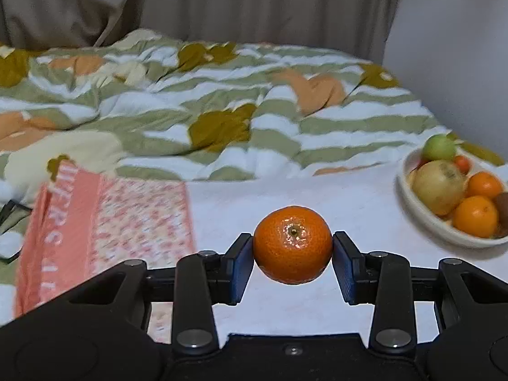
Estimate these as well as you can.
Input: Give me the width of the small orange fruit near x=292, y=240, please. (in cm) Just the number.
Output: 3.3
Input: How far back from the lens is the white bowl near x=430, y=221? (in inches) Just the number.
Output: 14.7
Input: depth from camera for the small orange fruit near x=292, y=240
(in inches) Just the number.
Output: 5.3
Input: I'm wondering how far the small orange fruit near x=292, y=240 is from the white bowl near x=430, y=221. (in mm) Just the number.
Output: 291
